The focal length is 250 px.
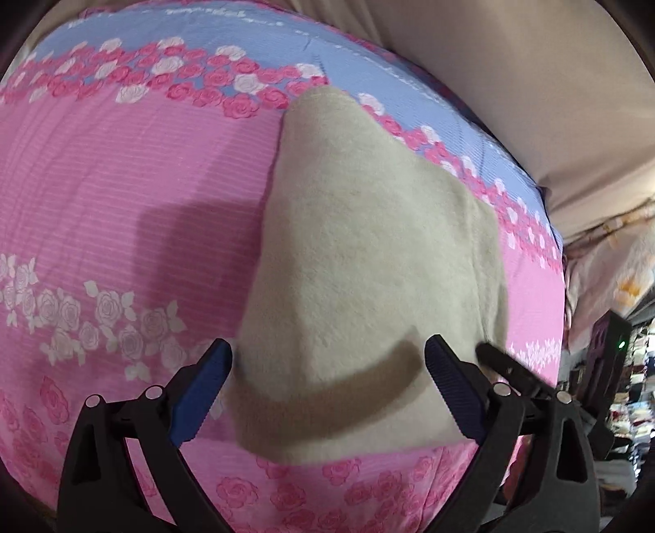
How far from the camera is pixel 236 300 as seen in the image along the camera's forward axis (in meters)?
0.157

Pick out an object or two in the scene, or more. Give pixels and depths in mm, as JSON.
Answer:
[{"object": "beige fleece garment", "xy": [369, 262], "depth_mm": 123}, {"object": "pink rose-print sheet", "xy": [123, 184], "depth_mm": 131}]

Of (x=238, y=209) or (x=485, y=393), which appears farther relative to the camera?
(x=238, y=209)

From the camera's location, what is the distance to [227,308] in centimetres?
15.4

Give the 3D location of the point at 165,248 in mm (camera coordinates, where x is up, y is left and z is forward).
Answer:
(13, 106, 141)

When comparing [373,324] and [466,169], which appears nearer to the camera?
[373,324]

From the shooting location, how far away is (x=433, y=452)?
0.666 feet

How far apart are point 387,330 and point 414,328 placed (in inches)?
0.75

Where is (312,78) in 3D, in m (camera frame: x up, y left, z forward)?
(0.225, 0.017, 0.236)

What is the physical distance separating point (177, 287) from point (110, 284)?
5.1cm

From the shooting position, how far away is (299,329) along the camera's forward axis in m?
0.105

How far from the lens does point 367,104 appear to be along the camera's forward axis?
0.872 ft

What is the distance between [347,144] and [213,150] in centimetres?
10.4

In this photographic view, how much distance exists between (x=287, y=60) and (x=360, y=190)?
23.8 centimetres

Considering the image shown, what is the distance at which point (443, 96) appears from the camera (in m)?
0.393

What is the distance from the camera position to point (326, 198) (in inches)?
5.14

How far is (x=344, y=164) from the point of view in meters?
0.143

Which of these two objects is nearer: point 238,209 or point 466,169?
point 238,209
